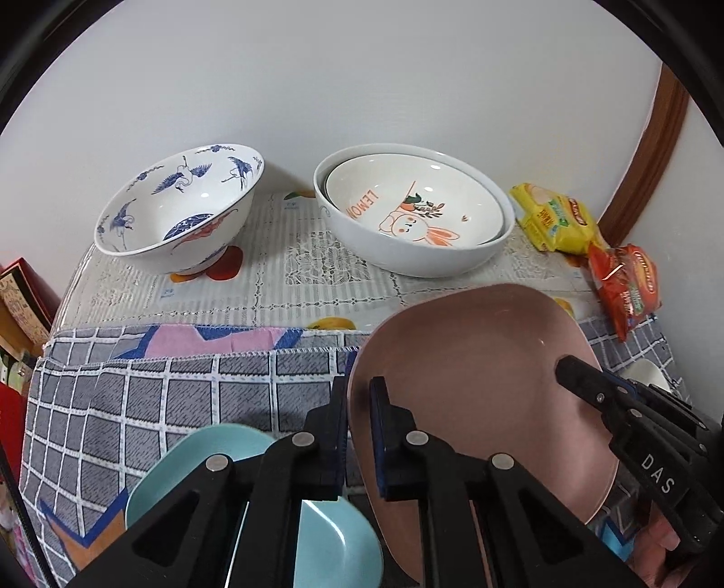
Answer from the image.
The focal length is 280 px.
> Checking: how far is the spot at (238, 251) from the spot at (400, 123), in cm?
about 24 cm
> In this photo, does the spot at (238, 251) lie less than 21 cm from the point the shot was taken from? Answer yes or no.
no
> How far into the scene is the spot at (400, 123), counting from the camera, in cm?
about 28 cm
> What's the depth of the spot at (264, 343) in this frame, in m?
about 0.19 m
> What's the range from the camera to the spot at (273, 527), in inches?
about 2 in
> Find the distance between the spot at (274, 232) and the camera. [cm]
about 28 cm
